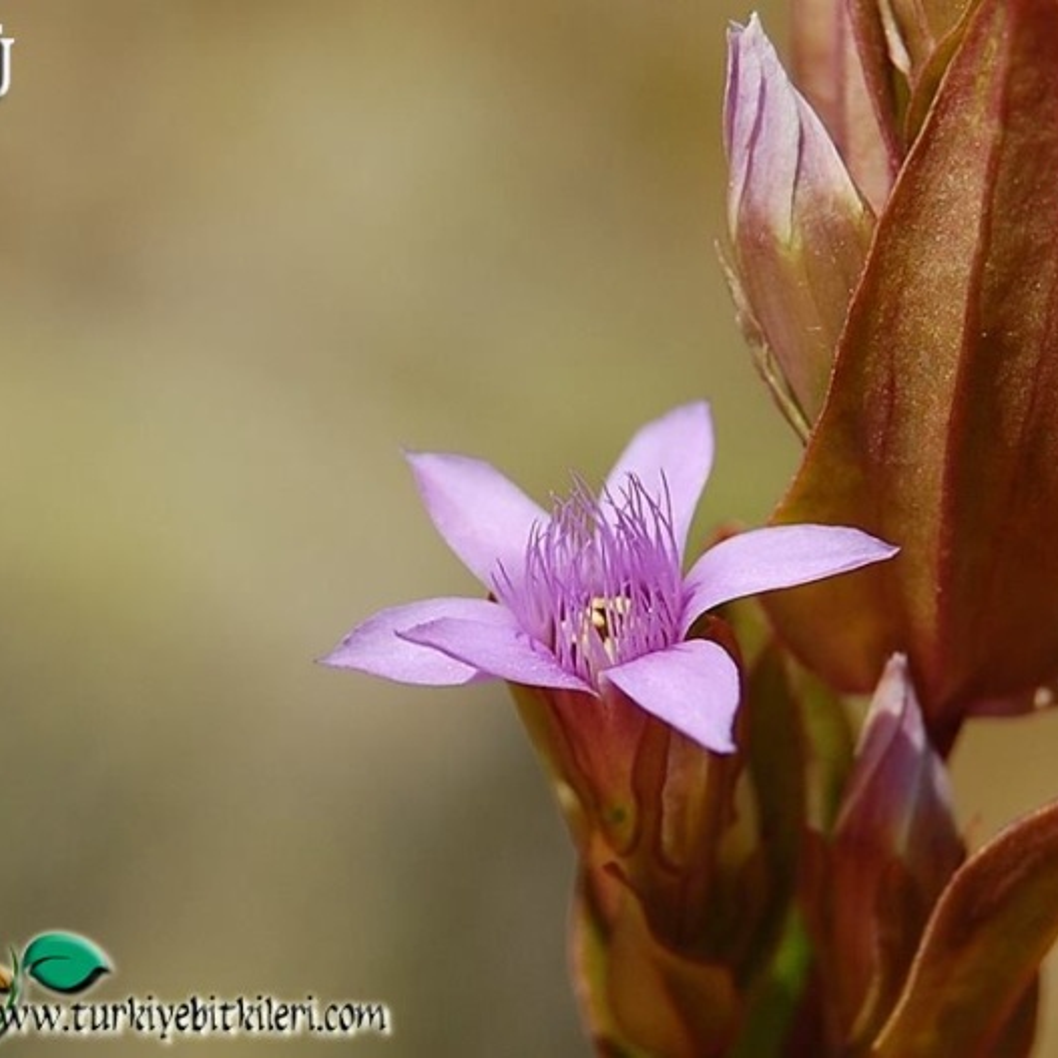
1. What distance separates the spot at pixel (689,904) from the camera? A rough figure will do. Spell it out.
ninety-two millimetres
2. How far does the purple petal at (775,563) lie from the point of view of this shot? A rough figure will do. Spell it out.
eighty-five millimetres
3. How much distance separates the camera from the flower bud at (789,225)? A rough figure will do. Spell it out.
eighty-seven millimetres
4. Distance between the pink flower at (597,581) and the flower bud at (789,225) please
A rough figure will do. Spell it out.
fifteen millimetres
